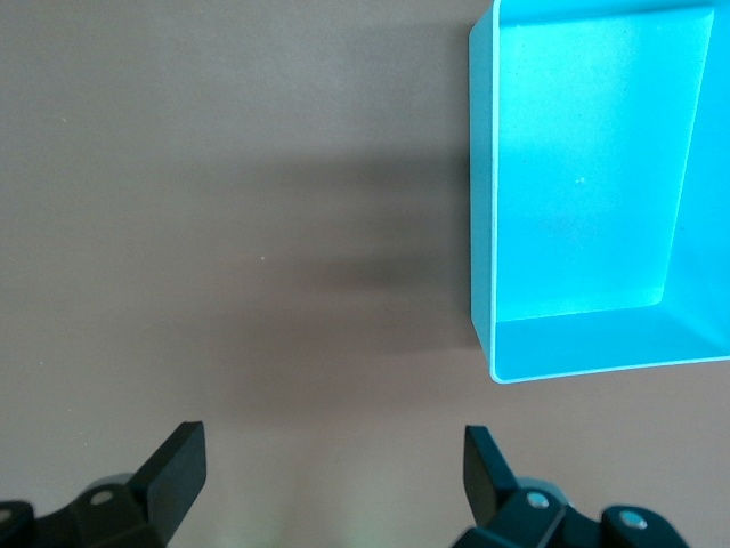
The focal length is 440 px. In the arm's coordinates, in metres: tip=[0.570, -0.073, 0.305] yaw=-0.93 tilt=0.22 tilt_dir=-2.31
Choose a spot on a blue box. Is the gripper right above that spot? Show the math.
Blue box: at (599, 99)
Spot straight below the gripper: (340, 234)
Gap right in the image ≈ 0.253 m
Gap up in the image ≈ 0.128 m
Image right, in the arm's axes = (cos(yaw), sin(yaw)) = (cos(-0.93), sin(-0.93)) = (0.598, -0.802)
Image up, in the arm's axes = (-sin(yaw), cos(yaw)) = (0.802, 0.598)
Move = gap right × image right + gap up × image up = 0.253 × (0.598, -0.802) + 0.128 × (0.802, 0.598) = (0.254, -0.126) m
Goal = tip + move = (0.570, -0.073) + (0.254, -0.126) = (0.824, -0.199) m
Length of the move = √(0.254² + (-0.126)²) = 0.284 m
Lined up (within 0.02 m)? 0.284 ≥ 0.02, so no
